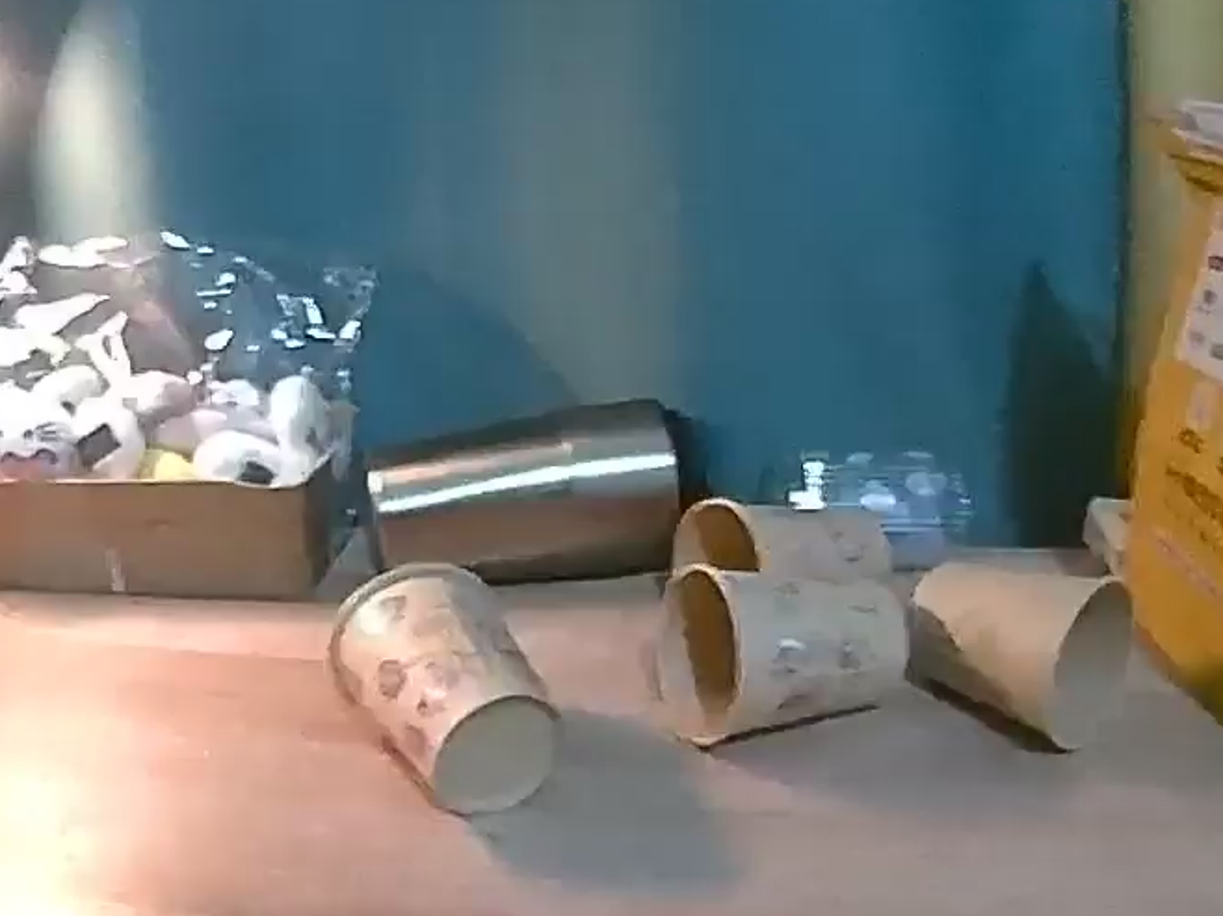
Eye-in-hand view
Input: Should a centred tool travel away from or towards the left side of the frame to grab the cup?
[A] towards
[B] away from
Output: A
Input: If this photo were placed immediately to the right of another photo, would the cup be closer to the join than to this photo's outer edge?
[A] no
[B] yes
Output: B
